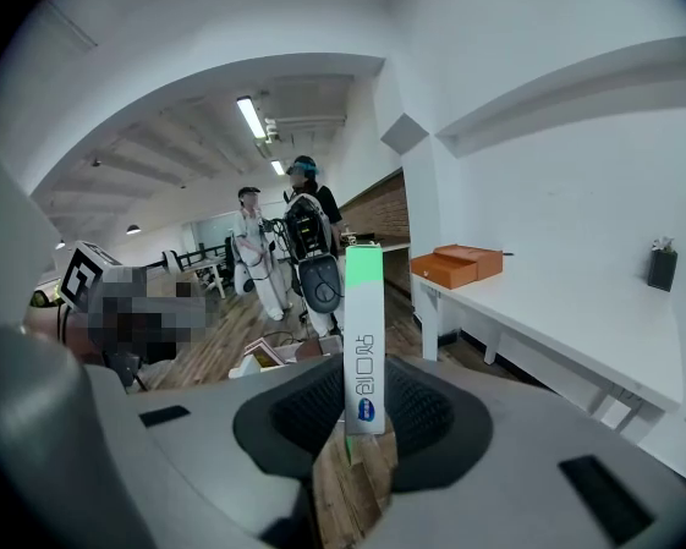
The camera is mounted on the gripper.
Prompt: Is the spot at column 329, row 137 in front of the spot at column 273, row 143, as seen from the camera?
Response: no

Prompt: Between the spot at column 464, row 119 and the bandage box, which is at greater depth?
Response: the spot at column 464, row 119

